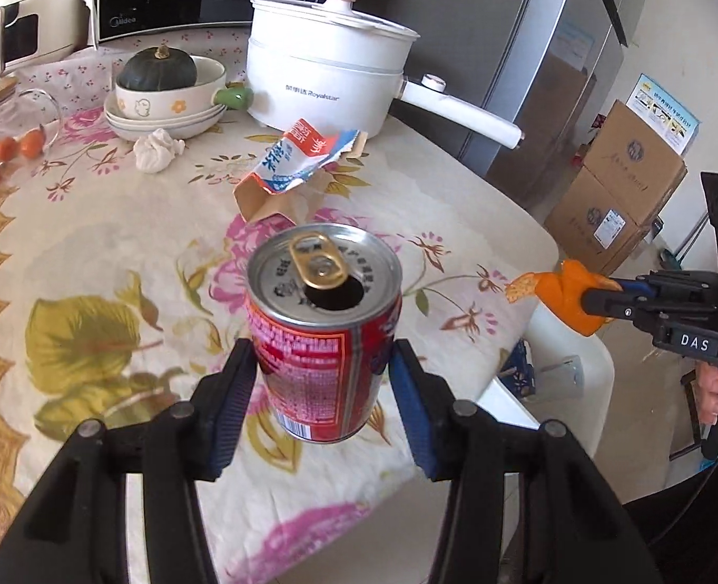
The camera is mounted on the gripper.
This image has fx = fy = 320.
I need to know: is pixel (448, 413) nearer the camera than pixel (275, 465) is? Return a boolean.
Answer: True
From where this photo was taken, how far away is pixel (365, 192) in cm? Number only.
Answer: 35.5
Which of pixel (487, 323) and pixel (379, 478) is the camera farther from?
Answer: pixel (487, 323)
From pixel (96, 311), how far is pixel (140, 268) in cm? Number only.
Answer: 5.2
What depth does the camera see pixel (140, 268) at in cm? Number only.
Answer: 21.5
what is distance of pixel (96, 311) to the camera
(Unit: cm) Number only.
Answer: 18.1
